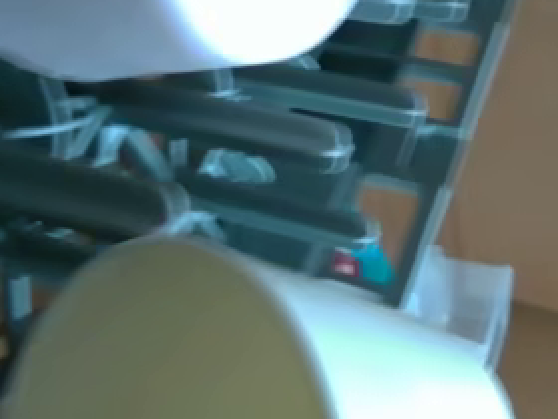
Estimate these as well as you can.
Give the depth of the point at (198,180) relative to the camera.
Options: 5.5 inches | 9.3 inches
9.3 inches
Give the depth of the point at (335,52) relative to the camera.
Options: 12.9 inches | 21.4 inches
12.9 inches
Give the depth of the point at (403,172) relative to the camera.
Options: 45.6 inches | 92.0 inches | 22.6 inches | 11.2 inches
11.2 inches
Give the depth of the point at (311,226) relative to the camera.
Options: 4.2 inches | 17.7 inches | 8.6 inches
8.6 inches
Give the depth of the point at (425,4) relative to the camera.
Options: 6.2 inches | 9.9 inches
9.9 inches
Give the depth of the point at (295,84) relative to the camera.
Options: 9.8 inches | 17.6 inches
9.8 inches
